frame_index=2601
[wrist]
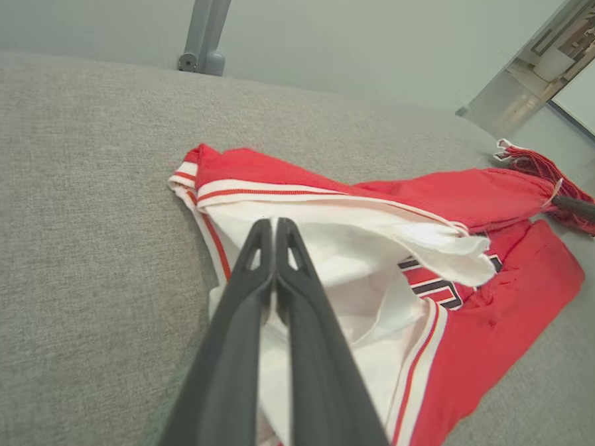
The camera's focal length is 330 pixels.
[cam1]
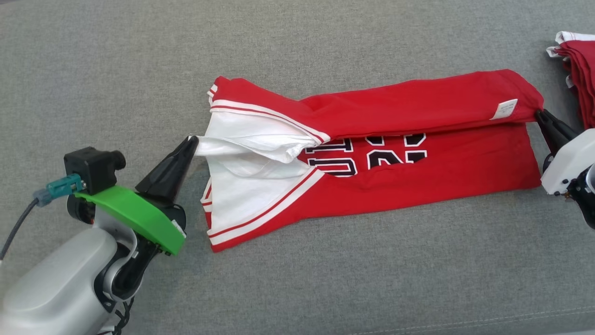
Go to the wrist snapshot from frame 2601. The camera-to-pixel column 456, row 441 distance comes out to 0.194 m.
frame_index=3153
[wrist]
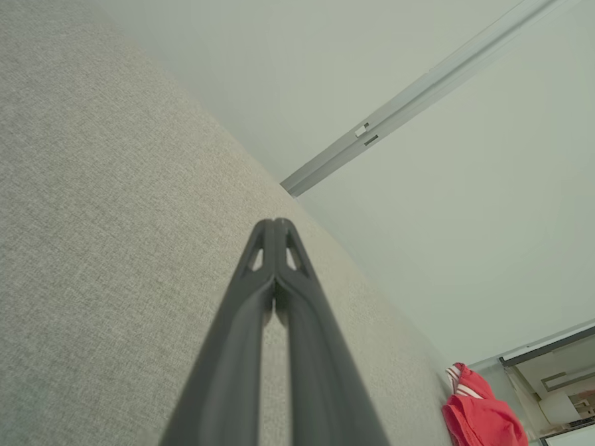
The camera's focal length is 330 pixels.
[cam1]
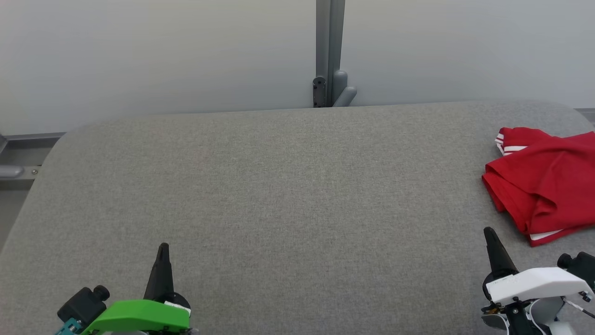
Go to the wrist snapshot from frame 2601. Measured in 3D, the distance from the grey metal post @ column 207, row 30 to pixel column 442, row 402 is 0.652 m.
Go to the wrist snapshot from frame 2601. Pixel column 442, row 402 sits 0.193 m from the camera.
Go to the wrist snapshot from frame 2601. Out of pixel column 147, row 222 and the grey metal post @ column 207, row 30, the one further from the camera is the grey metal post @ column 207, row 30.
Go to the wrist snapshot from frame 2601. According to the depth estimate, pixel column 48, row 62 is 0.229 m from the camera.
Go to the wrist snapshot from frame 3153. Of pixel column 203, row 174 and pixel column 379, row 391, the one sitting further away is pixel column 379, row 391.
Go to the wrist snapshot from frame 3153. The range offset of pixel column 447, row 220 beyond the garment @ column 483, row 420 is 0.409 m.
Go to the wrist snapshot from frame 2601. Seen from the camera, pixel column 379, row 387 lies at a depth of 0.176 m.
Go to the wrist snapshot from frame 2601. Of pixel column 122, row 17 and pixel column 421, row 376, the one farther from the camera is pixel column 122, row 17.
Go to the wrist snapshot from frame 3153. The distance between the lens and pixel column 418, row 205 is 0.902 m.
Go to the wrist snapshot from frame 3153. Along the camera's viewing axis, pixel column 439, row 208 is 0.906 m out.
